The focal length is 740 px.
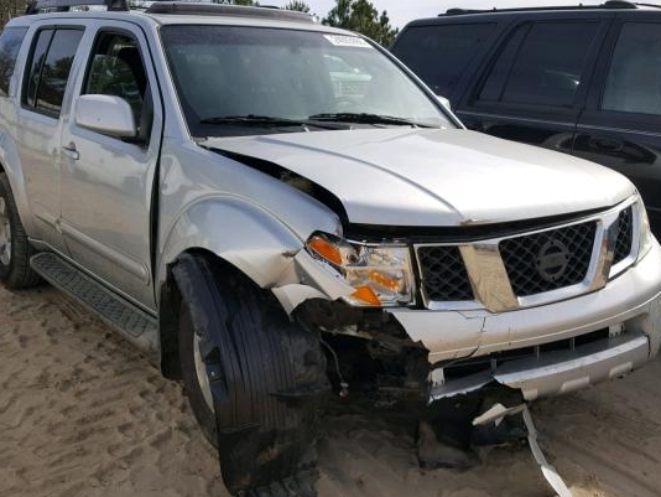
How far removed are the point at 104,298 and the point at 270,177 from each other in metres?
1.63

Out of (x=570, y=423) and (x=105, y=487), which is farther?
(x=570, y=423)

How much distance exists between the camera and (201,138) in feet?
10.6

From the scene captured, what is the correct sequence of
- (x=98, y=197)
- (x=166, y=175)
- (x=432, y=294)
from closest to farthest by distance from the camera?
(x=432, y=294), (x=166, y=175), (x=98, y=197)

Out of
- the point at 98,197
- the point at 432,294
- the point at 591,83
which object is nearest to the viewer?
the point at 432,294

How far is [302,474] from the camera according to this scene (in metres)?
2.82

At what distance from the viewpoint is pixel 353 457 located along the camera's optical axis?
10.2 feet

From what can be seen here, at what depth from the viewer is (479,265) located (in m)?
2.55

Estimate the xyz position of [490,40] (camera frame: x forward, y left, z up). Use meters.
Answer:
(5.42, -1.18, 1.53)

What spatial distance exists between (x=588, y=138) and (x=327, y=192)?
2.62 m

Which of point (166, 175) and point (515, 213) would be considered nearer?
point (515, 213)

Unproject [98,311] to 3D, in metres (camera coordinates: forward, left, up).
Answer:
(3.76, 1.18, -0.32)

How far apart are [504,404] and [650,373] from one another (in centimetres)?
185

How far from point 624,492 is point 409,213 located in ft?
4.88

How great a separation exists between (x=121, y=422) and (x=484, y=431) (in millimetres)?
1651

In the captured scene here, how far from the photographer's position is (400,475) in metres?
2.99

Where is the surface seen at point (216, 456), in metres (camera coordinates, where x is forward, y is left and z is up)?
(3.11, 0.48, -0.87)

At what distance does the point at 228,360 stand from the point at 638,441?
195 centimetres

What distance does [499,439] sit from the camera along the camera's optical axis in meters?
3.01

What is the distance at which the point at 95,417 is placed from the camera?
3482 millimetres

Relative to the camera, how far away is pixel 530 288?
2661 mm

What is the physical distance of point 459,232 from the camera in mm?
2538

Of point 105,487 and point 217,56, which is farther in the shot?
point 217,56
